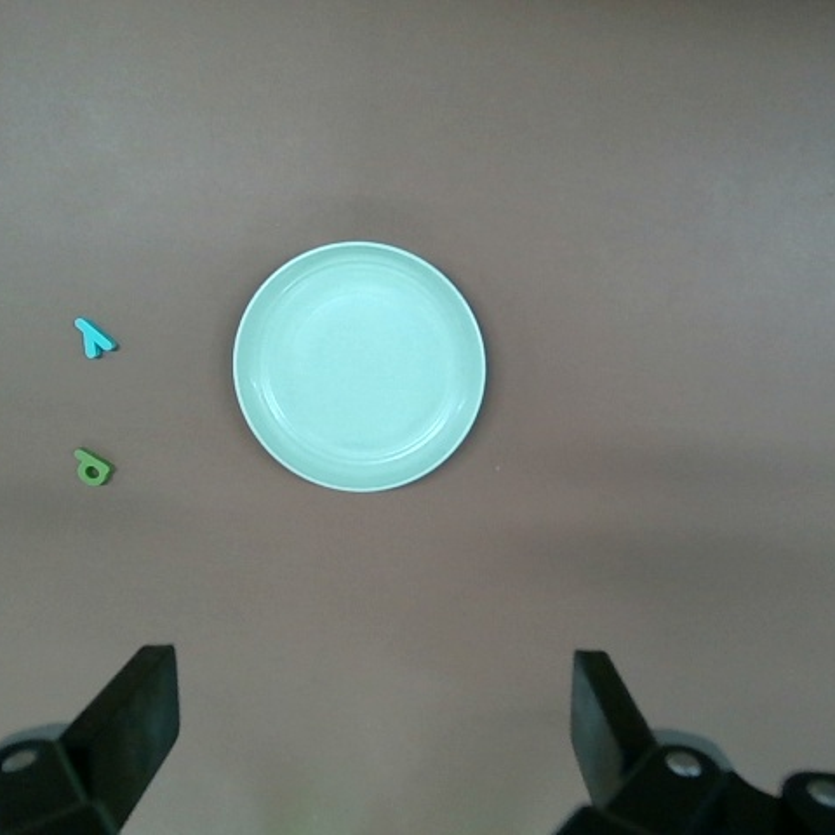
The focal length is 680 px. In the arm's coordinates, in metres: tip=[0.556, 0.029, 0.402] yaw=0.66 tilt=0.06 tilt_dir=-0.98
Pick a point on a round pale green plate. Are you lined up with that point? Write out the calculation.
Round pale green plate: at (360, 360)
Spot straight below the gripper: (409, 407)
Error right in the image ≈ -0.038 m
Error up in the image ≈ 0.039 m
Image right, in the arm's axes = (cos(yaw), sin(yaw)) = (cos(0.66), sin(0.66)) = (0.790, 0.613)
Image up, in the arm's axes = (-sin(yaw), cos(yaw)) = (-0.613, 0.790)
Move = error right × image right + error up × image up = -0.038 × (0.790, 0.613) + 0.039 × (-0.613, 0.790) = (-0.054, 0.008) m
New position = tip + move = (0.556, 0.029) + (-0.054, 0.008) = (0.502, 0.037) m
Distance to move = √((-0.054)² + 0.008²) = 0.055 m
Lined up (within 0.02 m)? 0.055 ≥ 0.02, so no
